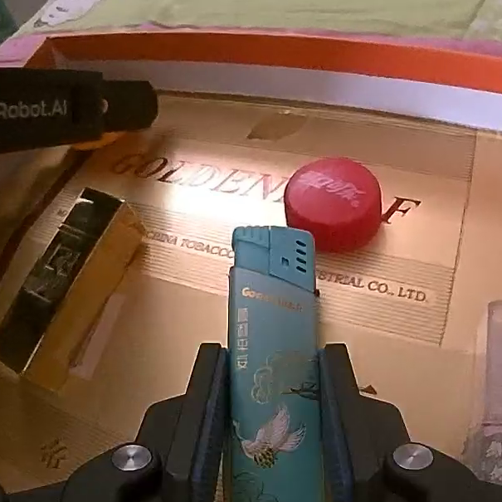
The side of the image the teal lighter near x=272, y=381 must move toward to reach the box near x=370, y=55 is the right.
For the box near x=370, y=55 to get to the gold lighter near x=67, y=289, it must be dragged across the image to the left.
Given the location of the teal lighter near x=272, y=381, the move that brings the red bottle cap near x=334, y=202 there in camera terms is 0.7 in to the left, 1.7 in down and 1.3 in back.
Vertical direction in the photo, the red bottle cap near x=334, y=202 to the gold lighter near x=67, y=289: down.
